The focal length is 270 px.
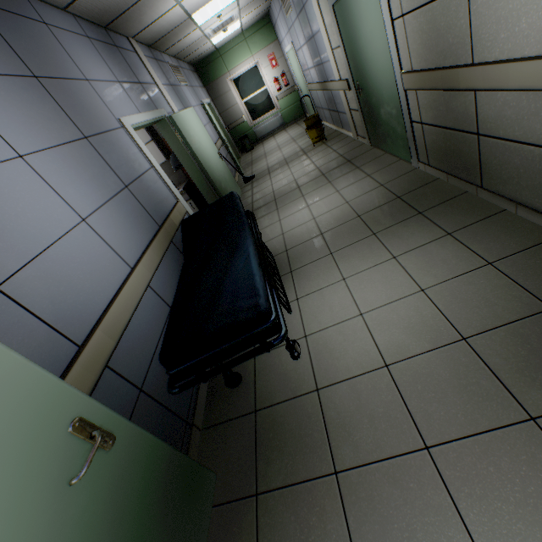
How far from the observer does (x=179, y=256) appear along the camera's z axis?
300 centimetres

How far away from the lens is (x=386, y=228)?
9.60 feet

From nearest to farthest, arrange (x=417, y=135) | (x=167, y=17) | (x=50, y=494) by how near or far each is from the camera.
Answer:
(x=50, y=494) < (x=417, y=135) < (x=167, y=17)

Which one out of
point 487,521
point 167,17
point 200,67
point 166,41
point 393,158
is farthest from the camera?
point 200,67

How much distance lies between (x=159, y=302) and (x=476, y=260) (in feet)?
8.50

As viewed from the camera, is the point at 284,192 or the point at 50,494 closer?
the point at 50,494

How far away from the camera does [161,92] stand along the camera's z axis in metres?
4.89

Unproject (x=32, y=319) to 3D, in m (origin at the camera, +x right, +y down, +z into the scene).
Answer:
(-1.21, 0.25, 1.37)

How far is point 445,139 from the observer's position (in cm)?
274

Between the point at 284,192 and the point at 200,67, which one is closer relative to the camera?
the point at 284,192

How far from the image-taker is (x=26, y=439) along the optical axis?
3.24 feet

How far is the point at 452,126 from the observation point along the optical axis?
256 cm

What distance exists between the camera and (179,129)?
4.66 m

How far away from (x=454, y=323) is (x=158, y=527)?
2.03 m

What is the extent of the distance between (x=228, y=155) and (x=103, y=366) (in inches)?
316

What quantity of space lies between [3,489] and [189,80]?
9359 mm

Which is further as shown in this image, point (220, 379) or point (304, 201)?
point (304, 201)

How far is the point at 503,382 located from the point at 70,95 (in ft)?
12.7

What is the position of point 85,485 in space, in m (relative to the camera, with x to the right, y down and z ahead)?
(-0.75, 0.87, 1.10)

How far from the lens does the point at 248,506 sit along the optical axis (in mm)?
1580

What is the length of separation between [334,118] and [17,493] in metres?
7.67

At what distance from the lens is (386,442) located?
1495 mm

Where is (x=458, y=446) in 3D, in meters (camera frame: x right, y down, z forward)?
(0.93, 0.87, 1.34)
